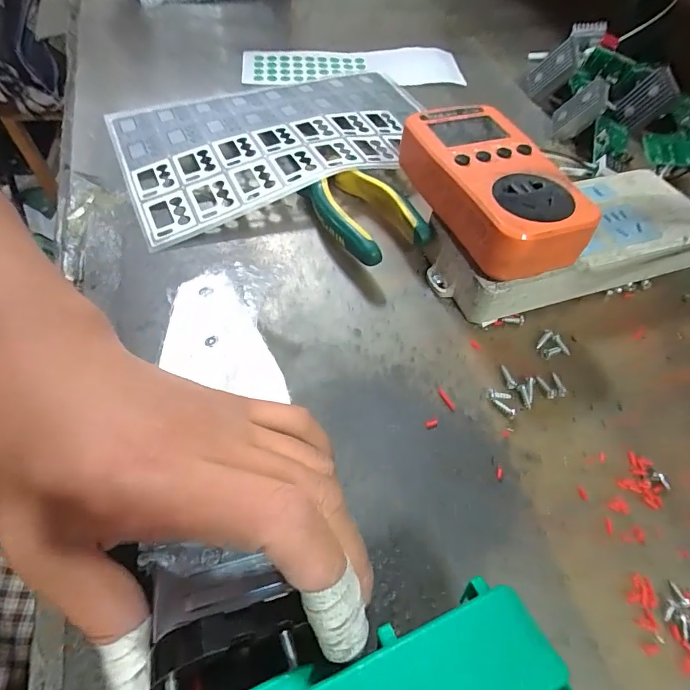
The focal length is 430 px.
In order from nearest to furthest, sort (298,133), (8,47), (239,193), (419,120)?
(419,120), (239,193), (298,133), (8,47)

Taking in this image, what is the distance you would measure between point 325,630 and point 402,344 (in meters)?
0.156

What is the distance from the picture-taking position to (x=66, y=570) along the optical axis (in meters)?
0.131

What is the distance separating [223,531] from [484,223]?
0.185m

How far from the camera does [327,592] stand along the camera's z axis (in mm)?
116

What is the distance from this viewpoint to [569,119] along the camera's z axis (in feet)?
1.203

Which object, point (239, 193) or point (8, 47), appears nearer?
point (239, 193)

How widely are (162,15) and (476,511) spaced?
64.6 centimetres

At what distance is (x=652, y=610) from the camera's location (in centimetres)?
18.2

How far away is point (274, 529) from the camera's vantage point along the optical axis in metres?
0.113

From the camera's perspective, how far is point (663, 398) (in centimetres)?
24.1

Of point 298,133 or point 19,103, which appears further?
point 19,103

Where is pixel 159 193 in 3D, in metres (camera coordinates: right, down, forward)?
(-0.132, -0.108, 0.305)

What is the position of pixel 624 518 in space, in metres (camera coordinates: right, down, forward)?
(0.132, 0.082, 0.202)

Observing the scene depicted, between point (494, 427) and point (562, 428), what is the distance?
0.120 ft

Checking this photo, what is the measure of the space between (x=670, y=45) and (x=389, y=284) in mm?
448

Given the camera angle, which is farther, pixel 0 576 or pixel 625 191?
pixel 625 191

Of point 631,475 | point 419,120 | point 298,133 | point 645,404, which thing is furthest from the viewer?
point 298,133

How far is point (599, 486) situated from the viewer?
8.26 inches

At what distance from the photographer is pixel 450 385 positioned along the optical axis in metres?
0.236

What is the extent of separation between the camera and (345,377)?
9.25 inches

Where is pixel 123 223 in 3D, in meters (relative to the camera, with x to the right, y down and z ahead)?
(-0.151, -0.083, 0.293)

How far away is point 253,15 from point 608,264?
51.7 centimetres
